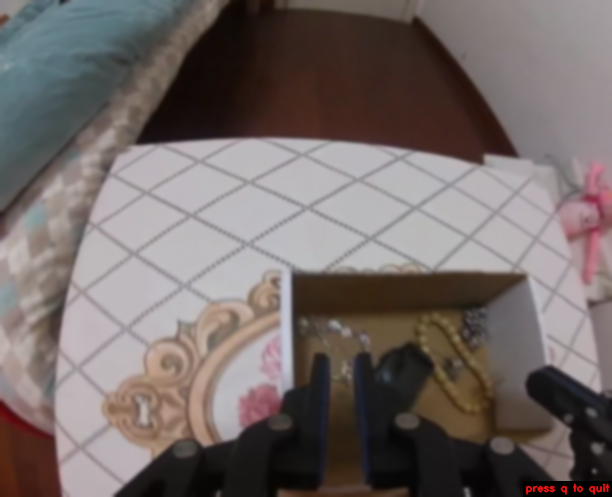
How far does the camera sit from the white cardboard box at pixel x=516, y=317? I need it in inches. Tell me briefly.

Roughly 7.5 inches from the viewpoint.

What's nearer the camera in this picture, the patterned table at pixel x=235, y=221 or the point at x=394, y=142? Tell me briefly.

The patterned table at pixel x=235, y=221.

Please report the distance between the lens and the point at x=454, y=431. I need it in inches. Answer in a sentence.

The point at x=454, y=431 sits about 7.5 inches away.

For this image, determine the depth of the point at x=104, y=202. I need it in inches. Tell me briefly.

Around 10.6 inches.

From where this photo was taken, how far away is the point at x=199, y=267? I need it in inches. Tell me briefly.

9.6 inches from the camera.

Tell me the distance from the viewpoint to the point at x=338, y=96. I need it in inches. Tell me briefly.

Approximately 43.0 inches.

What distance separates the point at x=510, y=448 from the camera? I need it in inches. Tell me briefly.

Close to 2.2 inches.

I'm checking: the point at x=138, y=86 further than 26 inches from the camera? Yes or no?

No

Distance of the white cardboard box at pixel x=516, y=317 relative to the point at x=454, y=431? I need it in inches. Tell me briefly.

4.1 inches

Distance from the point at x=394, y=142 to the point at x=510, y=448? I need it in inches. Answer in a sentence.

My estimate is 41.7 inches.

